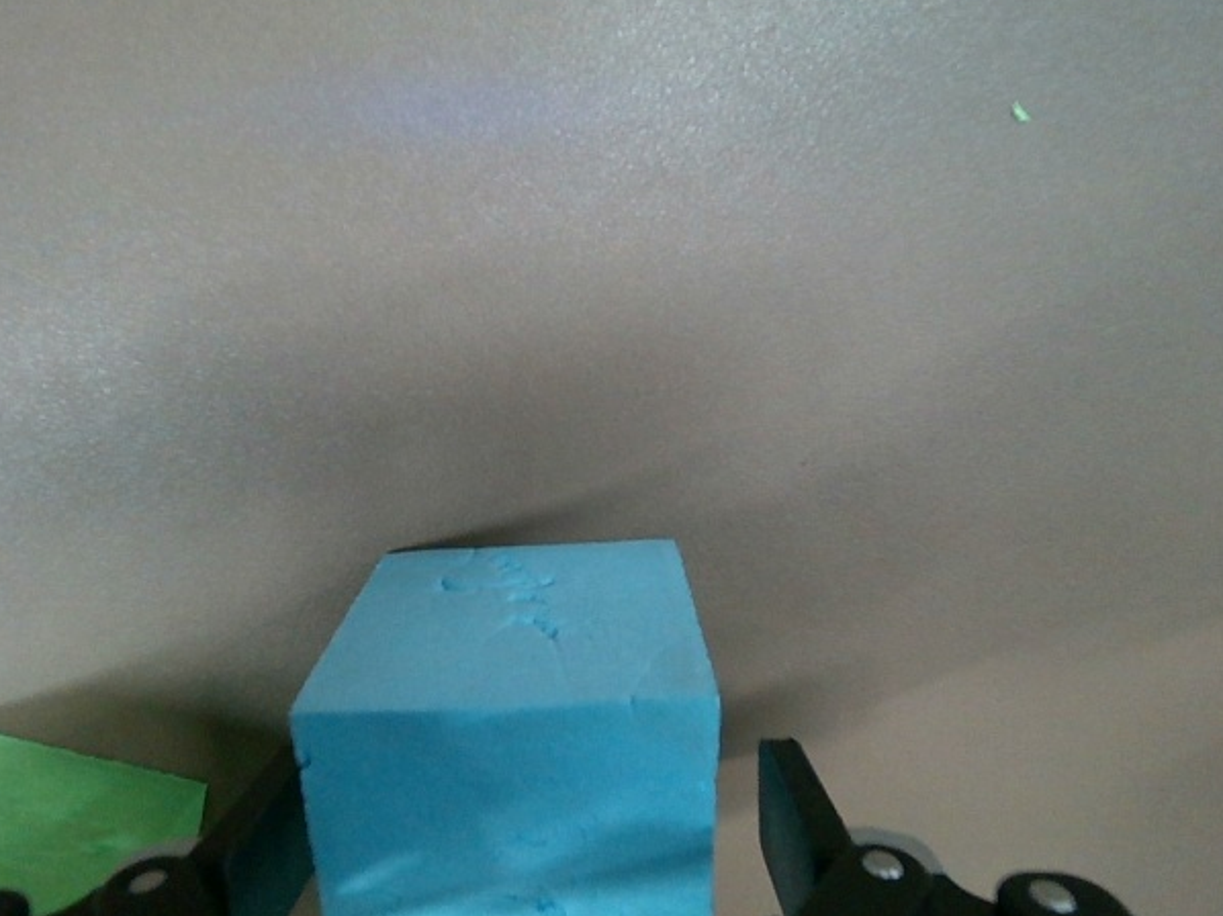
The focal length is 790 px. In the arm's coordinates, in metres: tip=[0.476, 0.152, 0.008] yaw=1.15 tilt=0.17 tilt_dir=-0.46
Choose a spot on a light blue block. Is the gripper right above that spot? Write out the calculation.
Light blue block: pixel (510, 782)
Going straight down, the gripper lands at: (541, 755)
Gap right in the picture ≈ -0.001 m
Gap up in the picture ≈ 0.029 m, after correcting for the viewing angle (in raw pixels, the point is below the landing spot)
Picture right, in the arm's axes = (cos(yaw), sin(yaw)) = (cos(1.15), sin(1.15)) = (0.408, 0.913)
Picture up, in the arm's axes = (-sin(yaw), cos(yaw)) = (-0.913, 0.408)
Move = gap right · picture right + gap up · picture up = -0.001 · (0.408, 0.913) + 0.029 · (-0.913, 0.408) = (-0.027, 0.011) m
Target = tip + move = (0.476, 0.152) + (-0.027, 0.011) = (0.449, 0.163) m
Length of the move = √((-0.027)² + 0.011²) = 0.029 m
Lined up (within 0.02 m)? 0.029 ≥ 0.02, so no
